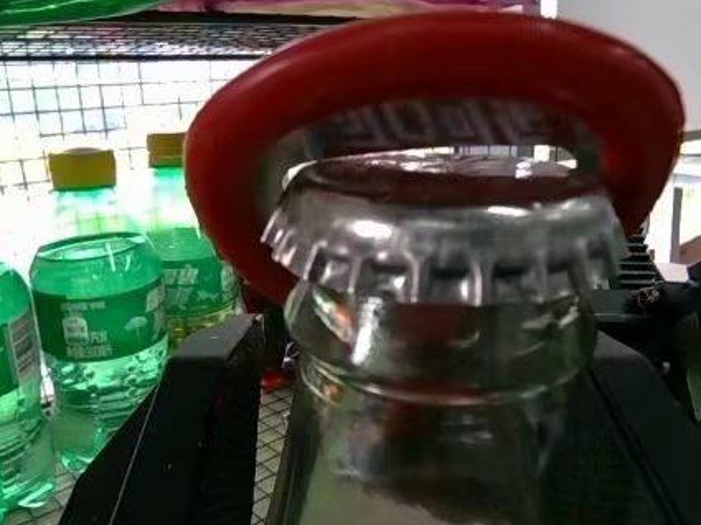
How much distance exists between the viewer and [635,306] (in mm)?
148

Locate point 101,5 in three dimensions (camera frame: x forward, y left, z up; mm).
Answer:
(209, 79, 82)

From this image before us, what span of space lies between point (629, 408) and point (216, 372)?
47 millimetres

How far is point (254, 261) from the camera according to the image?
0.07 meters

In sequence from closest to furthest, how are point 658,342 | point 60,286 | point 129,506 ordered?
point 129,506 < point 658,342 < point 60,286

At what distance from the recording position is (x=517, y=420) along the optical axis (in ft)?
0.23

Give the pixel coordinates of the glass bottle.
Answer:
(436, 438)

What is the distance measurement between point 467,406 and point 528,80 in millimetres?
33

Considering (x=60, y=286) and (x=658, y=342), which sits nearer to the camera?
(x=658, y=342)

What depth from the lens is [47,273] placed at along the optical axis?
0.939 ft

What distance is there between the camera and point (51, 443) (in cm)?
30.6

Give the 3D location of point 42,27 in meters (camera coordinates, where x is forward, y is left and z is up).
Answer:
(0.210, 0.100, 0.076)

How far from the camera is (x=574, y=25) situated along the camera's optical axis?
60mm

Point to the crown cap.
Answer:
(446, 248)

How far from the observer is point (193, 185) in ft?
0.23

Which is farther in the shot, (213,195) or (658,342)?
(658,342)

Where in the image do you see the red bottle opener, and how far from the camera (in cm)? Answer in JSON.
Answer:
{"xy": [436, 73], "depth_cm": 6.0}

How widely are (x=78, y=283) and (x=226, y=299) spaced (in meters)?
0.12

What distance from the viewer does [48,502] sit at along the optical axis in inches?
11.88
